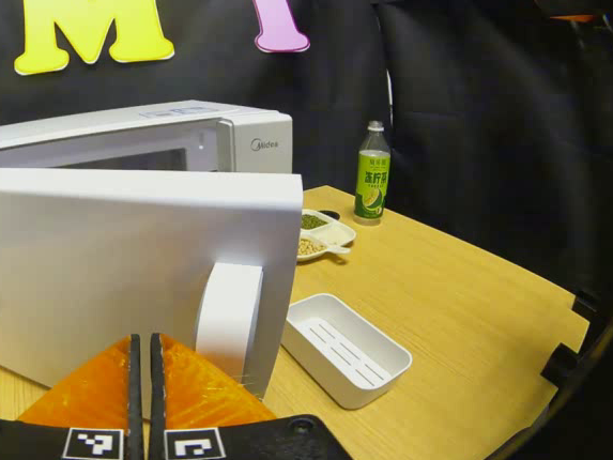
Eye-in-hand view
Of the spot at pixel (55, 55) and the spot at pixel (119, 88), is the latter farther from the camera? Answer: Yes.
Estimate depth: the spot at pixel (121, 228). In inches, please. Roughly is fine. Answer: 5
Between the spot at pixel (183, 162) and the spot at pixel (172, 294), which is nearer the lens? Answer: spot at pixel (172, 294)
The spot at pixel (392, 107) is further than the spot at pixel (348, 214) by how much in inches? Roughly is fine. Answer: 12
Distance, the spot at pixel (183, 162) to the spot at pixel (121, 228) in inches? Roughly is fine. Answer: 9
